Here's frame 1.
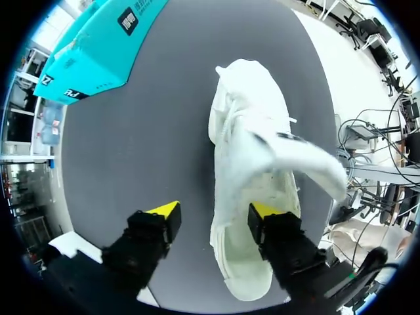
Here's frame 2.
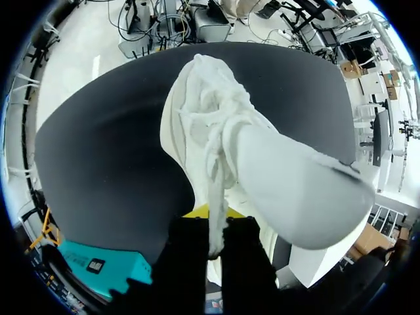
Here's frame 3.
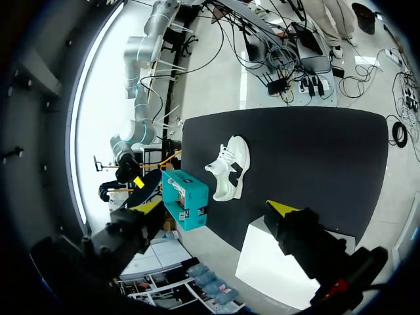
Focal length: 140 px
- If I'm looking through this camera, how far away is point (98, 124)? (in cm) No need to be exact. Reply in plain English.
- It's roughly 237cm from the lens.
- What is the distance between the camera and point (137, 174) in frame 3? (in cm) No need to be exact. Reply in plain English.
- That's 49cm.
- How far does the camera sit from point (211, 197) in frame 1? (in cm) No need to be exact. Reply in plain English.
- The camera is 20cm from point (211, 197) in frame 1.
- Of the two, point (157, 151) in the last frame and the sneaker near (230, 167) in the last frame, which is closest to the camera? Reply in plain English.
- The sneaker near (230, 167) in the last frame, by the look of it.
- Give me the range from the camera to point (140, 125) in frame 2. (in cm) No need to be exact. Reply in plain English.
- I'd say 22cm.
